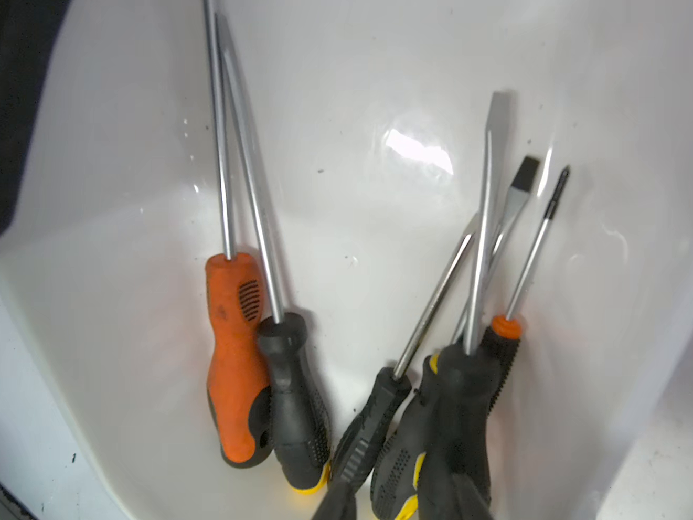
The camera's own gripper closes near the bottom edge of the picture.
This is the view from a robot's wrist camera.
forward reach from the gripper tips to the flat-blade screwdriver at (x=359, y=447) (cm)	5
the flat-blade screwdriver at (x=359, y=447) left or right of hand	left
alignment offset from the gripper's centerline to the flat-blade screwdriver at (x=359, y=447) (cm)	2 to the left, 3 down
